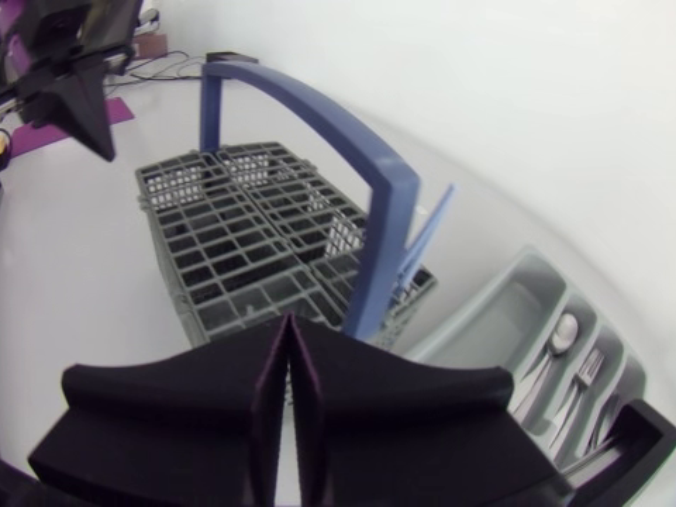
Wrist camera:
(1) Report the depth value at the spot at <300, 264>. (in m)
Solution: 0.195 meters or so.
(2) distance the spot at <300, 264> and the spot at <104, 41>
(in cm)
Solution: ~117.8 centimeters
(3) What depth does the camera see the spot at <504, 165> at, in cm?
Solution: Looks like 62.2 centimeters.
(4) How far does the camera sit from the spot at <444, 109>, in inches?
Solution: Roughly 26.5 inches from the viewpoint.
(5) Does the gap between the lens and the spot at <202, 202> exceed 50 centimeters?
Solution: No.
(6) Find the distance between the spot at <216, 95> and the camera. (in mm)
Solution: The depth is 228 millimeters.
